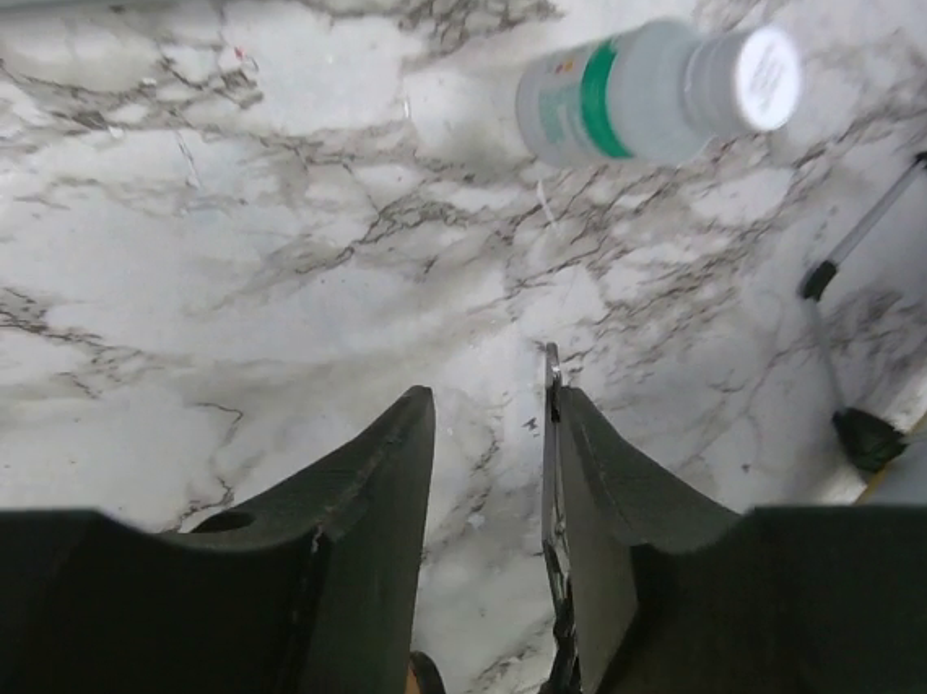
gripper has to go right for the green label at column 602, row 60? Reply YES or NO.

YES

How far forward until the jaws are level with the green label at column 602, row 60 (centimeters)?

11.7

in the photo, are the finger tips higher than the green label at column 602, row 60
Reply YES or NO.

NO

